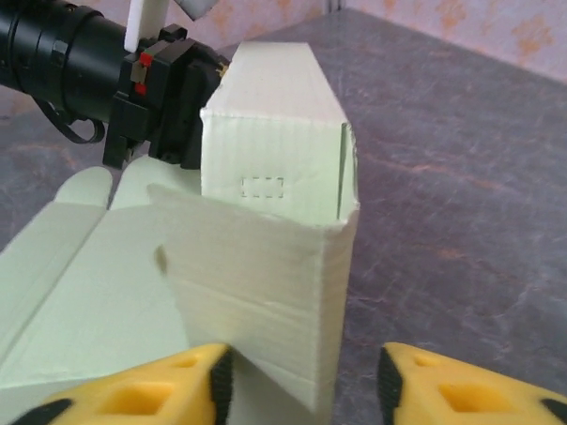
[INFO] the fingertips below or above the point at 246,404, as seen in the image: Above
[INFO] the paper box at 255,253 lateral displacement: Left 0.4 in
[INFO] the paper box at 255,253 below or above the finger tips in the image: Above
